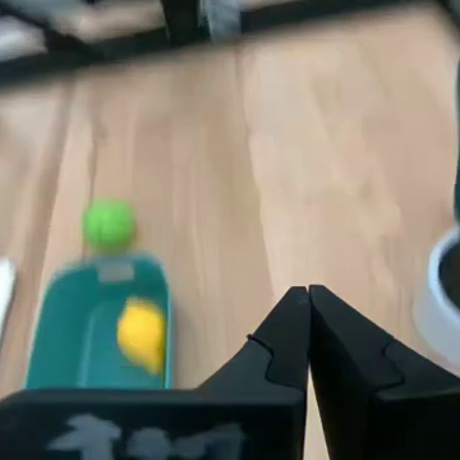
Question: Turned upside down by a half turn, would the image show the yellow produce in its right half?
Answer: yes

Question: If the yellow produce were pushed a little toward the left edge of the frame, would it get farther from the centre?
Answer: yes

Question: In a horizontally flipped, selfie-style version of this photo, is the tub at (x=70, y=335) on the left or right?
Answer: right

